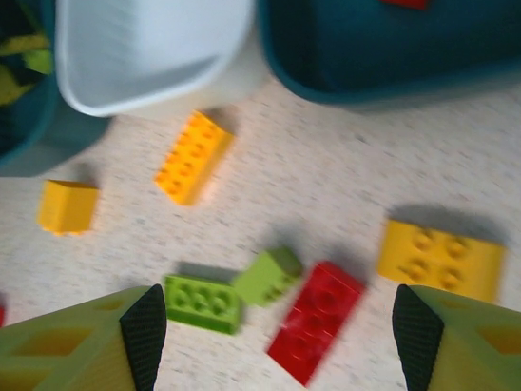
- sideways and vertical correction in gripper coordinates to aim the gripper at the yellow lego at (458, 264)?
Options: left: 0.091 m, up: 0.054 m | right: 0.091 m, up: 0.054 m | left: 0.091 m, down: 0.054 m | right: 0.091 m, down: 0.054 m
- right: 0.091 m, down: 0.054 m
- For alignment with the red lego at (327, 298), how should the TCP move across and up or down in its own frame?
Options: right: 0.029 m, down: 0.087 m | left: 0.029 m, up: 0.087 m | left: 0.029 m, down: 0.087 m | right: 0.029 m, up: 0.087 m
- right: 0.029 m, down: 0.087 m
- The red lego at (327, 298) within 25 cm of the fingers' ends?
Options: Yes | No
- Yes
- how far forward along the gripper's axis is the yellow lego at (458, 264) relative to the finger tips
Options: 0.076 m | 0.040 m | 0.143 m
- 0.076 m
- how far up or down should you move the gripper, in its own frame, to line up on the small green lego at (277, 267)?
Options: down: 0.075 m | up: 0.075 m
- down: 0.075 m
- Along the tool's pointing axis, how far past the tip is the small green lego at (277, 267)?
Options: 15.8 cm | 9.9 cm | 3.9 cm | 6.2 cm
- 9.9 cm
